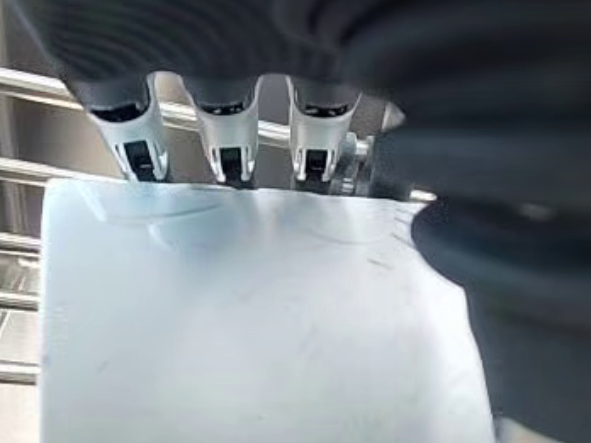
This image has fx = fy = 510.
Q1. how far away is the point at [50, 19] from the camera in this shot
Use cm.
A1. 7.7 cm

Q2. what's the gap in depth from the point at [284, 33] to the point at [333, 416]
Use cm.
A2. 3.1 cm

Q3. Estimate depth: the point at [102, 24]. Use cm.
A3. 7.6 cm

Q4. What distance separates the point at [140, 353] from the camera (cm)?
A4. 10.1 cm

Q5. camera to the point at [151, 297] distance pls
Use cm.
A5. 10.7 cm

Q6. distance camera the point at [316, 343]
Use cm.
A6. 11.0 cm

